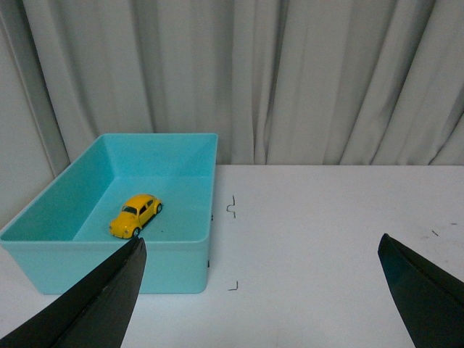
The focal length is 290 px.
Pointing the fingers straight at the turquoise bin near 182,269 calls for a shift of 6.9 centimetres to the left and 20.5 centimetres down.
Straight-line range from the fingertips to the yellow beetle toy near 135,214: 38.6 centimetres.
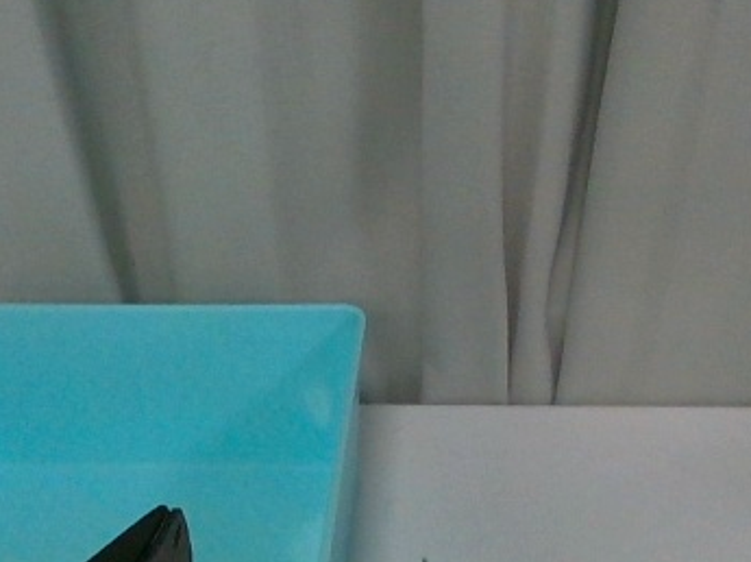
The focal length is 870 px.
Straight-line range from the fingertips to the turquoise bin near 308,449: 40.6 centimetres.
